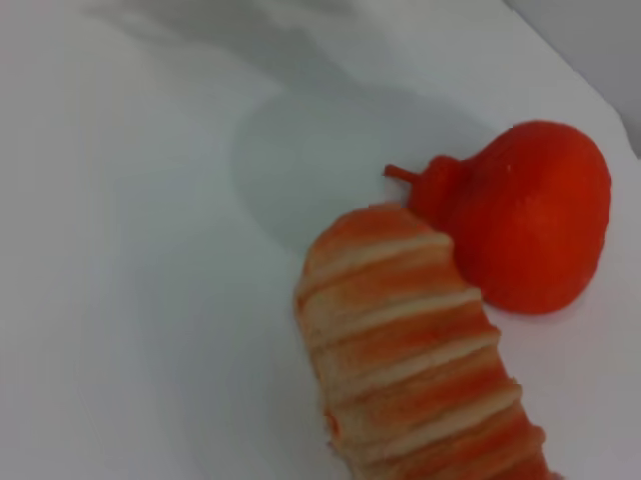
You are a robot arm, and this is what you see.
the red toy at (530, 220) z-depth = 21.3 cm.
d(the red toy at (530, 220), the spot at (34, 438)) = 17.0 cm.
the spot at (528, 39) depth estimate = 40.1 cm.
camera depth of the spot at (138, 237) = 22.4 cm.
line length the spot at (528, 39) to the spot at (475, 197) = 22.2 cm.
camera depth of the spot at (475, 197) = 22.8 cm.
the spot at (34, 438) depth value = 17.1 cm.
